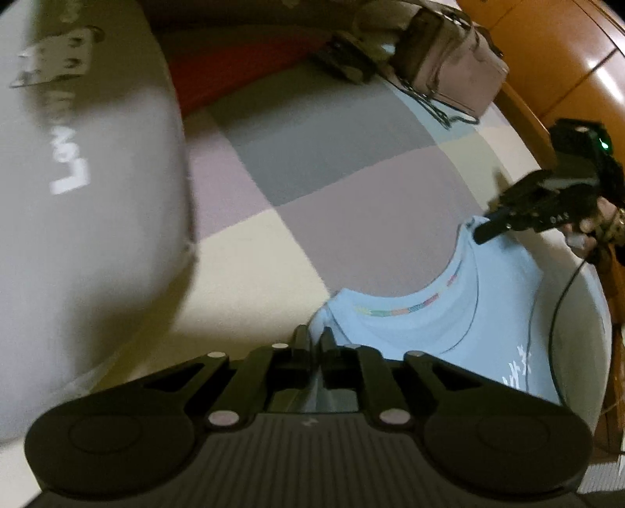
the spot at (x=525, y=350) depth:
237 millimeters
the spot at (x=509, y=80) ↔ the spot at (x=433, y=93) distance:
432 millimeters
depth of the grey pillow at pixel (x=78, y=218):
85 millimeters
